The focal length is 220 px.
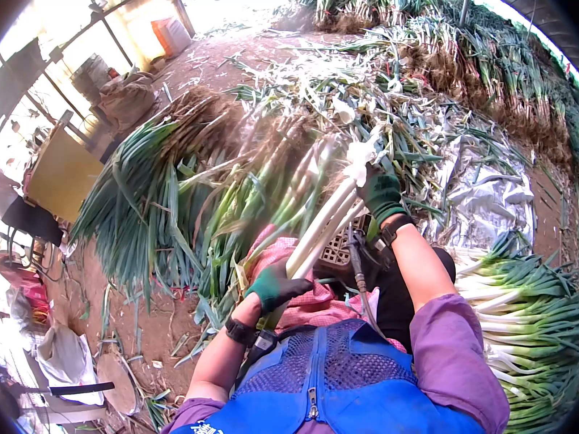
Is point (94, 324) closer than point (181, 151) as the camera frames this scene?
No

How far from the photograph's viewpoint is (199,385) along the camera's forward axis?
28.9cm

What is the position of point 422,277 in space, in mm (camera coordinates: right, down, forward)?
(229, 102, 325)

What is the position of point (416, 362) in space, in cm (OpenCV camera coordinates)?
(18.1, 20.5, 22.6)

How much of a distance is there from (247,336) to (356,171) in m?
0.395

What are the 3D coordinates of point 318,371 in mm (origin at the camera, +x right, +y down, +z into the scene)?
(37, 196, 233)

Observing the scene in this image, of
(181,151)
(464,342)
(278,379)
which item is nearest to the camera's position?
(464,342)

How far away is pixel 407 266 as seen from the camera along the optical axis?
1.175ft

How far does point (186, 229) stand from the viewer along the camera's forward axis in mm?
809

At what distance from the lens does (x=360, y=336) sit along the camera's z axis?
290mm

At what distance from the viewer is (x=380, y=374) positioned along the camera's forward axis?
22.3 centimetres

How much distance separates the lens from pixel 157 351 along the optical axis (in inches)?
34.18

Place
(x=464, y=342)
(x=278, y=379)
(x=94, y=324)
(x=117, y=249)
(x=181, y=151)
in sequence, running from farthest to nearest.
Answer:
(x=94, y=324) → (x=181, y=151) → (x=117, y=249) → (x=278, y=379) → (x=464, y=342)

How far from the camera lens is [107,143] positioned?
1.259 meters

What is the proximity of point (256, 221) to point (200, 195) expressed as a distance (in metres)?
0.284

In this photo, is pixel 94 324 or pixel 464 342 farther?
pixel 94 324

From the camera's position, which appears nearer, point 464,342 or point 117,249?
point 464,342

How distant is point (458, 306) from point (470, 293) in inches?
22.98

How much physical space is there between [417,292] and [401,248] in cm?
9.2

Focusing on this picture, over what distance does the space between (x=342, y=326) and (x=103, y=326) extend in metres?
1.499

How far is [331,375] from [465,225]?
1074 millimetres

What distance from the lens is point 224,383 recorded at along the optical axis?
1.036 feet

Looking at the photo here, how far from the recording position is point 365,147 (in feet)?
1.476
